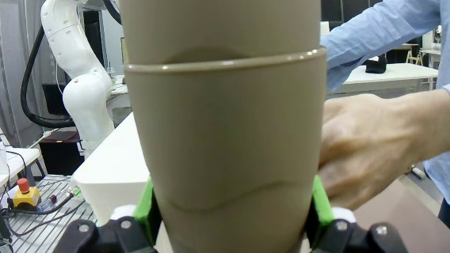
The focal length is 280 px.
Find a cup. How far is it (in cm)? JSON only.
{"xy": [228, 128], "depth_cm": 8.3}
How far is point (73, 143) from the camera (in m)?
2.001
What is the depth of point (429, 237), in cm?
32.2
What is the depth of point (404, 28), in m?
0.465
